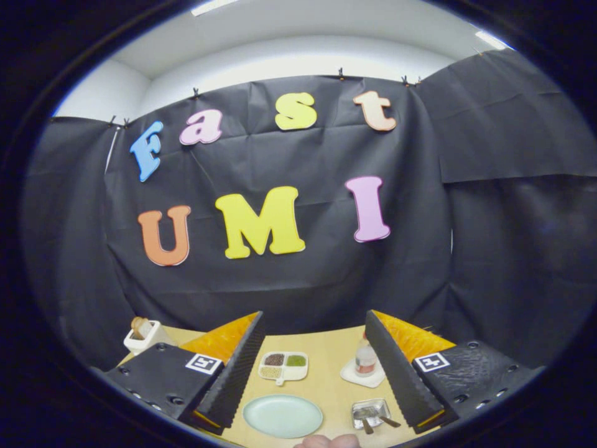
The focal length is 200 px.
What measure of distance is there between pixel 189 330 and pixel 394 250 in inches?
39.62

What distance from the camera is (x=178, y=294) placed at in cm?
72.4

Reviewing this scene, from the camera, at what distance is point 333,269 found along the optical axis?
0.761 metres

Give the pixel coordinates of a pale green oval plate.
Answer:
(282,415)

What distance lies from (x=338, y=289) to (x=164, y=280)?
2.542 ft

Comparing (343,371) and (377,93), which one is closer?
(343,371)

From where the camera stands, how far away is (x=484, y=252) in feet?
1.784

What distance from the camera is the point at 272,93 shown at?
27.57 inches

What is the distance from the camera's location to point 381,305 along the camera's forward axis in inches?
31.27

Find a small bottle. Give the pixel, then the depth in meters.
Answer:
(364,358), 0.357 meters

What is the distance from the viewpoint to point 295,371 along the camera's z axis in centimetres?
44.4

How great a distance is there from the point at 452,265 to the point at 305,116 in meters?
1.024

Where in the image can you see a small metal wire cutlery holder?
[369,410]

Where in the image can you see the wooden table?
(328,380)

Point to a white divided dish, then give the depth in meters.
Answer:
(283, 366), 0.471 meters

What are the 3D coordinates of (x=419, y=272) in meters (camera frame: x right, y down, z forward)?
(0.544, 0.256, 0.765)

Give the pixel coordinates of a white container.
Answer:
(142, 335)

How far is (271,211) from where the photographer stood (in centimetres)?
73.9

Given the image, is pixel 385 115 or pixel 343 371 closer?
pixel 343 371

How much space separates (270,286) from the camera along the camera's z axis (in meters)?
0.755

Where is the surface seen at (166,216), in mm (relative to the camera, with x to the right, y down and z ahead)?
(-545, -36, 693)

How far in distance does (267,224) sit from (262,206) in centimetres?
7.7
